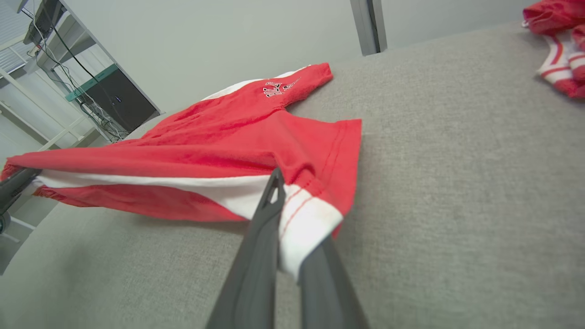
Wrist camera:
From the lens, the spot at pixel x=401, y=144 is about 17.3 cm away.
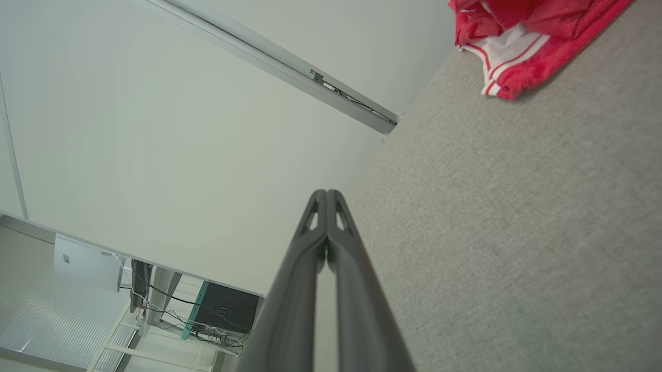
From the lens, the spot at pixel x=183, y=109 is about 69.6 cm away.
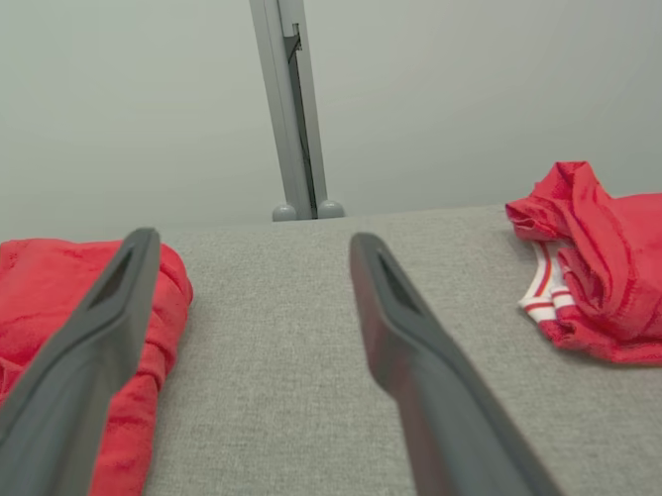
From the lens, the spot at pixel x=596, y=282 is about 27.0 cm away.
